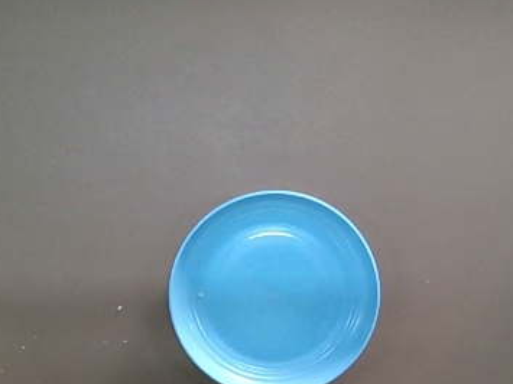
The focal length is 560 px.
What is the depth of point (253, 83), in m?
0.524
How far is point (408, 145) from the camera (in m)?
0.537
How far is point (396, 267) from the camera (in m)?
0.553
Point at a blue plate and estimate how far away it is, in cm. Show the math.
Location: (273, 293)
Endpoints: (168, 294), (380, 294)
Size in pixels = 380 − 168 = 212 px
Real size ≈ 20.0 cm
Depth = focal length × real size ÷ size in pixels = 560 × 20.0 ÷ 212 = 52.8 cm
